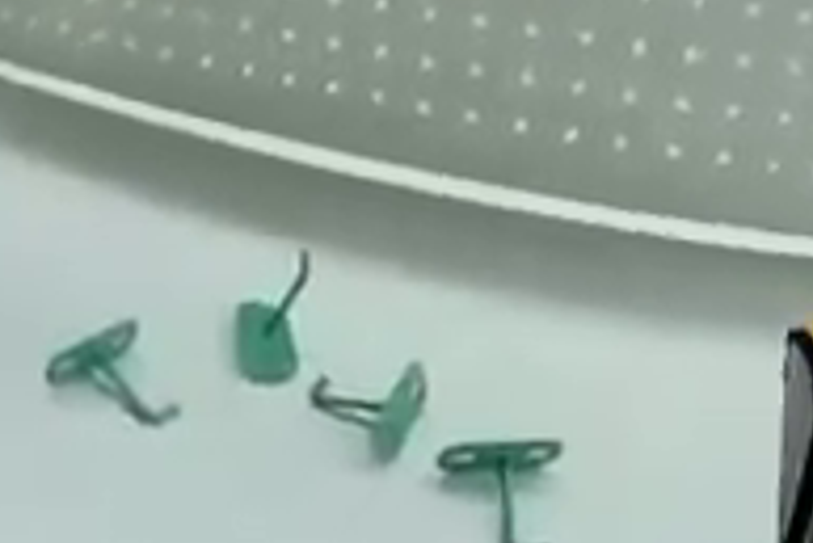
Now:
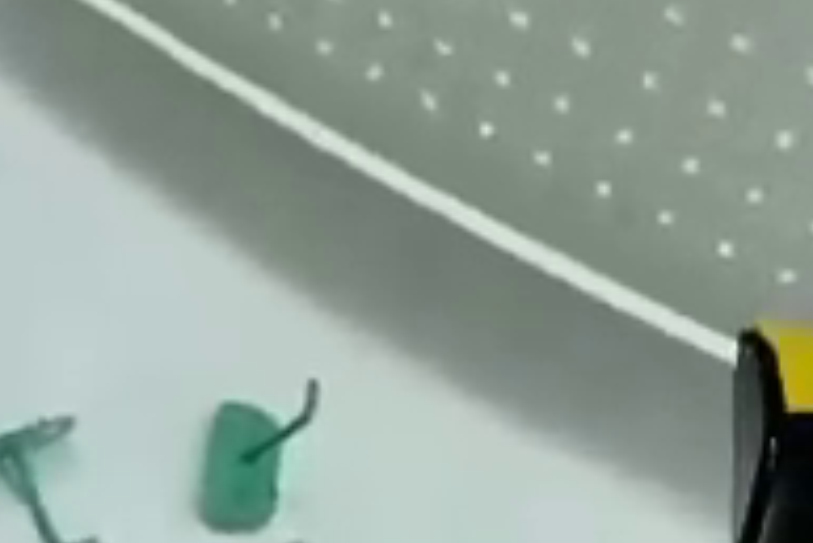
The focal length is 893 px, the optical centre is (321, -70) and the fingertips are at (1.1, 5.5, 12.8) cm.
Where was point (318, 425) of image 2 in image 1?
[311, 287]
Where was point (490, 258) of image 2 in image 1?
[439, 202]
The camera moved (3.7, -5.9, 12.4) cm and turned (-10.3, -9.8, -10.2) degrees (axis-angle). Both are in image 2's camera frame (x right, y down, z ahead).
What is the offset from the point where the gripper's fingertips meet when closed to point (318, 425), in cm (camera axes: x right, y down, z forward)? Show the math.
Match in image 1: (311, 287)
Lens distortion: too large to triangulate
Depth ≈ 25.7 cm
Right of the camera ≈ -0.1 cm
Down from the camera ≈ 16.0 cm
Offset = (right, down, depth) − fingertips = (-0.1, 16.0, 25.7) − (1.1, 5.5, 12.8) = (-1.2, 10.5, 12.9) cm
Would the fingertips close on that exact spot? no
